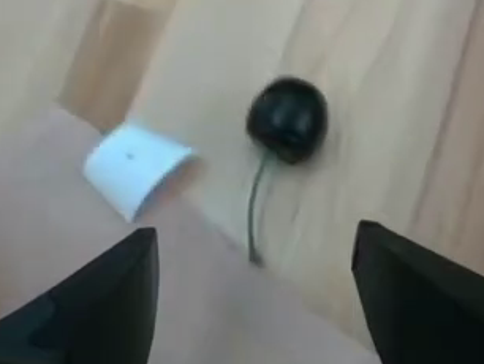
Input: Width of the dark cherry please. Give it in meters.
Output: 0.023
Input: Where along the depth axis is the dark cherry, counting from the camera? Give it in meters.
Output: 0.151
